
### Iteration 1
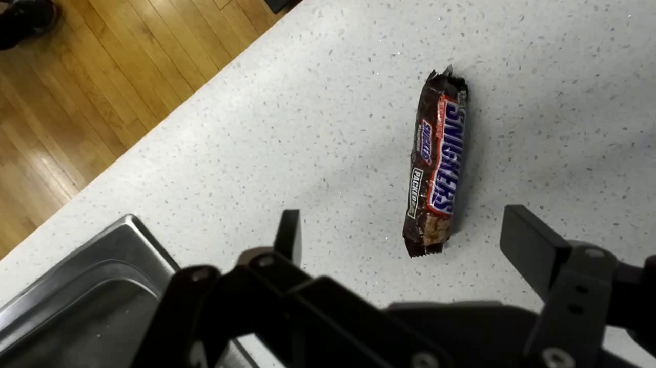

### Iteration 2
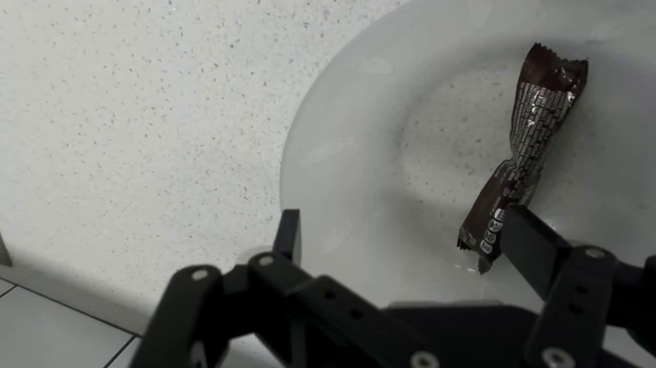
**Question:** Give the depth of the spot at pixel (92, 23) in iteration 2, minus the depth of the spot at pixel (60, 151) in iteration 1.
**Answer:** -112.8 cm

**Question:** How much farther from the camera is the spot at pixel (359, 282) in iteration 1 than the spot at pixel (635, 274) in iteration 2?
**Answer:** 20.5 cm

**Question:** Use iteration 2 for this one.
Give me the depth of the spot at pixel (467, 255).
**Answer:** 27.0 cm

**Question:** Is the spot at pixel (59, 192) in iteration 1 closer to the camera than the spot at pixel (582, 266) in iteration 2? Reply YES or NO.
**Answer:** NO

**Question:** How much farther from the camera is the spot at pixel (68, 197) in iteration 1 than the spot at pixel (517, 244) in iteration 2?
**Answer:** 131.8 cm

